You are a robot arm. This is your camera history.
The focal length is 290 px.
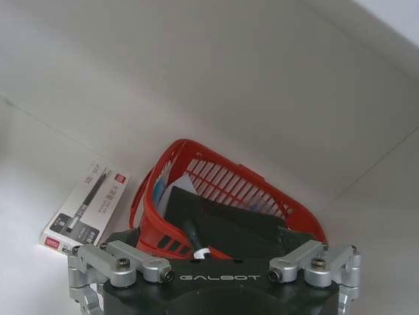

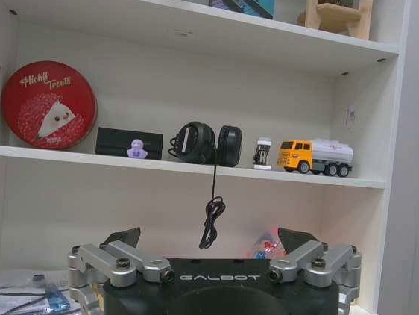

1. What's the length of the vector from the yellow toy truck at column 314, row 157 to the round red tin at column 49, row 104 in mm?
685
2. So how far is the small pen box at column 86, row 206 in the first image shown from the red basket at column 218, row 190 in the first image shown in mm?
188
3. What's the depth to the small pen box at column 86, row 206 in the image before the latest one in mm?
345
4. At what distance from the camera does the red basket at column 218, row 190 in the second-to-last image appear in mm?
441
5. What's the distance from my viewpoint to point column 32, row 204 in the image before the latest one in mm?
334
